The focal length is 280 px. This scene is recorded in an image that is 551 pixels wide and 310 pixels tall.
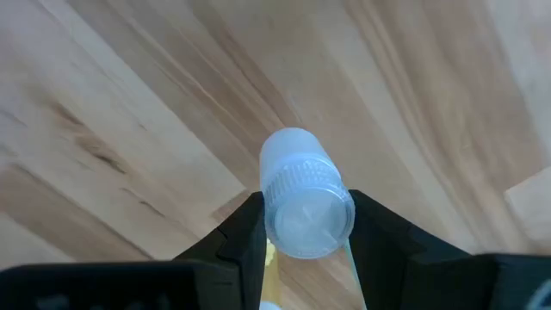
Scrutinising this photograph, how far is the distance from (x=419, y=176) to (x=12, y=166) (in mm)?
255

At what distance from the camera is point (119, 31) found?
141 millimetres

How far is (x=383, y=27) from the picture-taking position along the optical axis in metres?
0.148

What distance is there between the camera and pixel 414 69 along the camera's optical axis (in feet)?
0.516

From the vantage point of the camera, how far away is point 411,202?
0.194 metres

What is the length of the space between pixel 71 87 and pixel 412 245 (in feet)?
0.585

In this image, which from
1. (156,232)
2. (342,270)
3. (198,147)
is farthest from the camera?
(342,270)

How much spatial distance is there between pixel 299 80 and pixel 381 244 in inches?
4.26

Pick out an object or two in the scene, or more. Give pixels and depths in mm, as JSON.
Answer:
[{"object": "white-capped bottle", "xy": [301, 200], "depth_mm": 89}]

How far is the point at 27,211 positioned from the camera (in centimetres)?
17.9

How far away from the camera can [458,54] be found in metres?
0.155

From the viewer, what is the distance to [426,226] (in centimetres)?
20.3

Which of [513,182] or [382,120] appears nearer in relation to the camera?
[382,120]

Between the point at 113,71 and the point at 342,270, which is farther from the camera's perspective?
the point at 342,270

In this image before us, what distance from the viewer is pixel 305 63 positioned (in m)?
0.153

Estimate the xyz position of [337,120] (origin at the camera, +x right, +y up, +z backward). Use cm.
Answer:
(3.4, 2.1, -16.7)

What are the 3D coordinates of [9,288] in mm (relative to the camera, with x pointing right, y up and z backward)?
(-34, -17, -35)

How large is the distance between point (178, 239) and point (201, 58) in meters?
0.124
